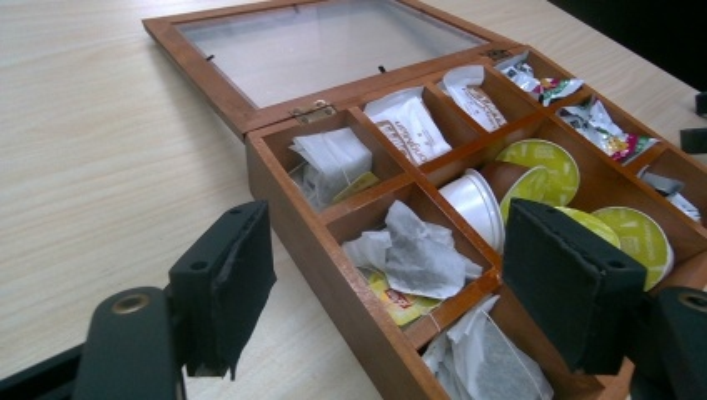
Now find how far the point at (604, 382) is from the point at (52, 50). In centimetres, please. 40.1
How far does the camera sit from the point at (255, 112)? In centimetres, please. 20.7
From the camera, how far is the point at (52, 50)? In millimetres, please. 276
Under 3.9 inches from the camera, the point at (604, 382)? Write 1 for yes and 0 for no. 0
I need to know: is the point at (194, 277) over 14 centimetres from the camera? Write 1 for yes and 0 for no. 0
